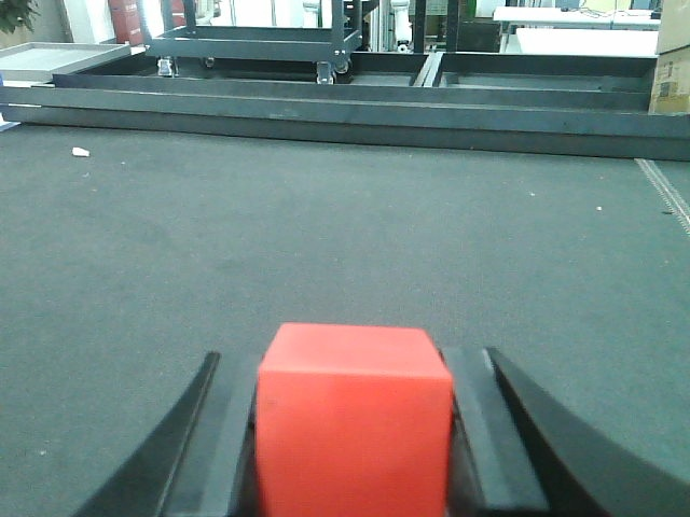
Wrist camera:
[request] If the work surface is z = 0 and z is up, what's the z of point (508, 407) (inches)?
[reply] about 11.1 inches
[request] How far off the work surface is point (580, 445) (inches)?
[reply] about 11.3 inches
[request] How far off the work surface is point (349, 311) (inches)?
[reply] about 0.0 inches
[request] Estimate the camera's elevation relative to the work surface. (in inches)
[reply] about 13.8 inches
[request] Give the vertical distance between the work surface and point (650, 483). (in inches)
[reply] about 11.4 inches
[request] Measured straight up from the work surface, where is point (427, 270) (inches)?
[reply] about 0.0 inches
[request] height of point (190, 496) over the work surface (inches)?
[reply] about 11.3 inches
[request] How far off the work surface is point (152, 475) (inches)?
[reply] about 11.3 inches
